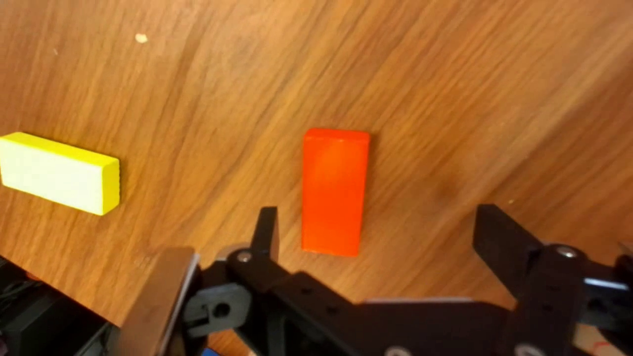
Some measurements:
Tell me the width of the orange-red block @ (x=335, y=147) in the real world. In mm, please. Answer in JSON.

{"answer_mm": 29}

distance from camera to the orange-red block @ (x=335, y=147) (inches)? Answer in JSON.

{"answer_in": 6.3}

